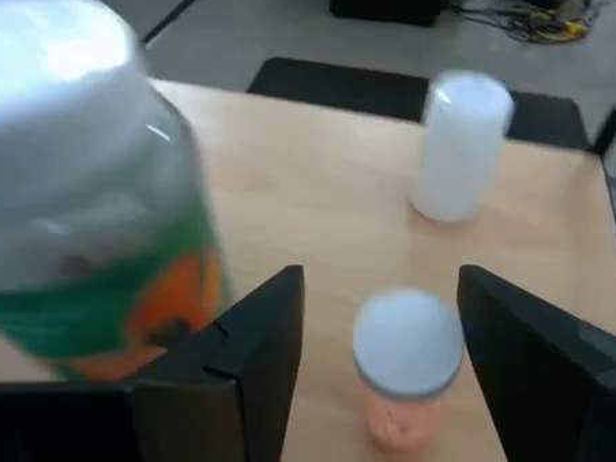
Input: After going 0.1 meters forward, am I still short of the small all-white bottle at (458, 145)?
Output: no
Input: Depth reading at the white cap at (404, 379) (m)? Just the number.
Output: 0.105
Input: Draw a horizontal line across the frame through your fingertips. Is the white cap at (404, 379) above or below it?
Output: below
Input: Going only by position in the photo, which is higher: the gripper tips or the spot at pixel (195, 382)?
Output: the gripper tips
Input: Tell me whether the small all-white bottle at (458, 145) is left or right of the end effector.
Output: right
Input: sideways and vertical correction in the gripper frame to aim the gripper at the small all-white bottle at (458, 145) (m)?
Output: right 0.032 / up 0.020
